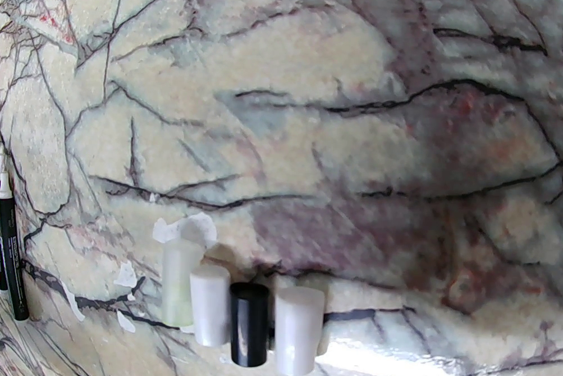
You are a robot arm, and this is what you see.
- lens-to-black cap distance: 0.13 metres
